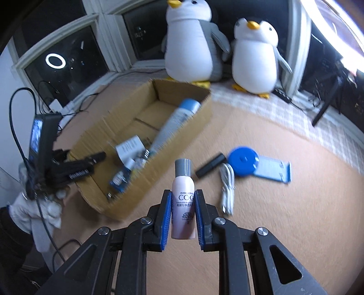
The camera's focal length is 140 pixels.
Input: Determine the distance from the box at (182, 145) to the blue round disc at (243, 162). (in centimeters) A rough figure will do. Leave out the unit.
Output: 10
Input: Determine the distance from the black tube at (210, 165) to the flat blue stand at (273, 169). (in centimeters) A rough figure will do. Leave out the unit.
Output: 11
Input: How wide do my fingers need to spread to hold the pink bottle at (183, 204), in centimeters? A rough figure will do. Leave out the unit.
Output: 2
